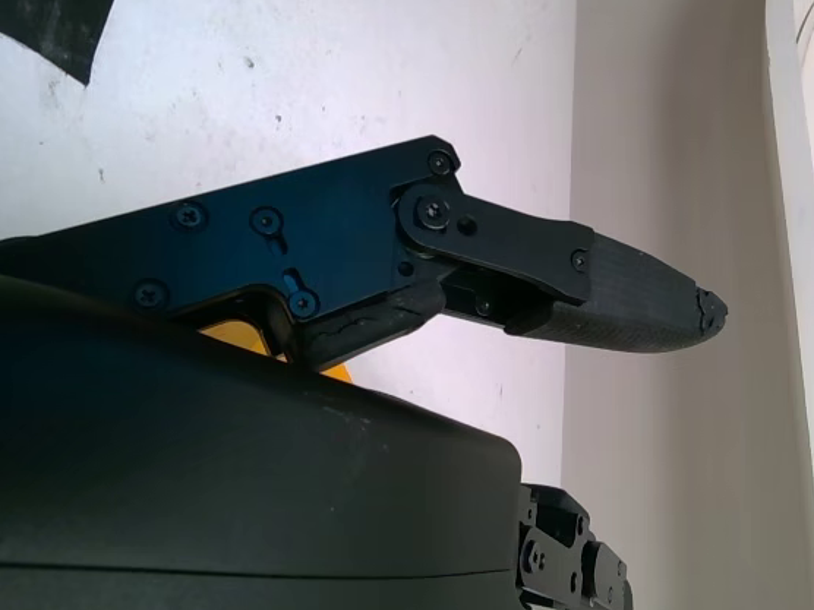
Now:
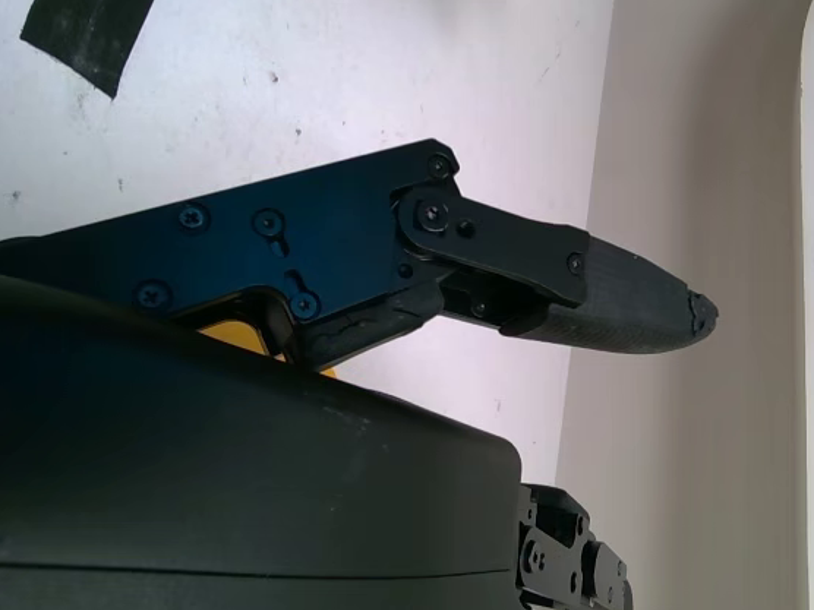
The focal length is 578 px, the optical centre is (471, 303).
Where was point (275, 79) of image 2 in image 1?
[251, 64]
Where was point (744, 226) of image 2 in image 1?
[724, 197]
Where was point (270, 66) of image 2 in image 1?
[244, 51]
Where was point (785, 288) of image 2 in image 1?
[769, 255]
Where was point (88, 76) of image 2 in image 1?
[58, 62]
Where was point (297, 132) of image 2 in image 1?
[278, 118]
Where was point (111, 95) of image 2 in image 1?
[84, 82]
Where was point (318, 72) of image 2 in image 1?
[294, 57]
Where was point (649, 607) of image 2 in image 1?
[662, 582]
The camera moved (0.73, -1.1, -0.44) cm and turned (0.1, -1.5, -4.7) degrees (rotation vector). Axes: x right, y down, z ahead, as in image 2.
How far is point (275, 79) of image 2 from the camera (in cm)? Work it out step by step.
Same point in image 1: (251, 64)
Lens distortion: small
Corrected for the turn = (251, 64) rotated by (-0.1, 1.5, 4.7) degrees = (288, 51)
Shift in y = 51 − 79 = -28 px
Pixels from centre = 51 − 303 = -252 px
Depth = (focal length × move down − pixels from centre × move ahead) / shift = (578 × (-1.1) − (-252) × (-0.44)) / (-28) = (-635.8 − 110.88) / (-28) = -746.68 / (-28) = 26.7 cm
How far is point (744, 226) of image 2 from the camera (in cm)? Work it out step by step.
Same point in image 1: (724, 197)
Lens distortion: small
Corrected for the turn = (724, 197) rotated by (-0.1, 1.5, 4.7) degrees = (750, 219)
Shift in y = 219 − 226 = -7 px, too small to triangulate
Estimated depth ≈ 90.8 cm
